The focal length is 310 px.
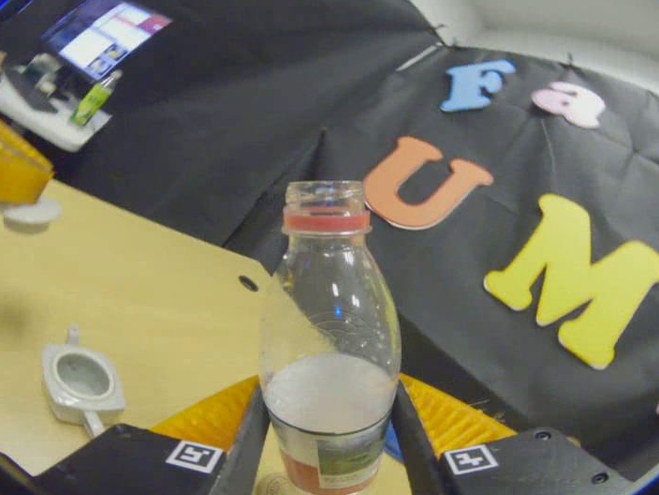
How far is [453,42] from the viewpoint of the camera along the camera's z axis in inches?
47.73

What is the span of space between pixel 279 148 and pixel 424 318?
0.90 metres

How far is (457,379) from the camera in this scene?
0.50 m

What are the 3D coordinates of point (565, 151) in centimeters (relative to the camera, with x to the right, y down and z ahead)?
(65.8, -30.5, 60.5)

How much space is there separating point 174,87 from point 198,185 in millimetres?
446

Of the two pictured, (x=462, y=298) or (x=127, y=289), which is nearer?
(x=127, y=289)

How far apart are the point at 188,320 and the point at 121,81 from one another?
0.93 meters

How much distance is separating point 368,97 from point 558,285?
43.78 inches

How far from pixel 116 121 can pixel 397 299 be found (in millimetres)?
1105

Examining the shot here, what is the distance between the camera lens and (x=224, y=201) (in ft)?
3.63

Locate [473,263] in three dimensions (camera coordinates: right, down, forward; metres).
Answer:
(0.320, 0.042, 0.615)

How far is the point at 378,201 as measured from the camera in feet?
2.74

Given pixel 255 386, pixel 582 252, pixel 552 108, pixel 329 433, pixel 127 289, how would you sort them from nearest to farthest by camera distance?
pixel 329 433, pixel 255 386, pixel 127 289, pixel 582 252, pixel 552 108

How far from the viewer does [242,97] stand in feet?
3.31

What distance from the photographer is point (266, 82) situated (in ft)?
3.33

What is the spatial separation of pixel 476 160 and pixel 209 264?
793 mm

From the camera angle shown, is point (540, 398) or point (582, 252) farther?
point (582, 252)

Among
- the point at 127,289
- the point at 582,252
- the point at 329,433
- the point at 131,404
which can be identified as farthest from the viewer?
the point at 582,252

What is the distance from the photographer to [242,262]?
0.88 meters

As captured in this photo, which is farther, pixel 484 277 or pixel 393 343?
pixel 484 277

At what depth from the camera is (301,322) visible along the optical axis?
0.313ft

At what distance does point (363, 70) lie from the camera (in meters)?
1.13

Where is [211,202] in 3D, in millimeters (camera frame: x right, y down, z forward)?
(-460, -195, 1092)
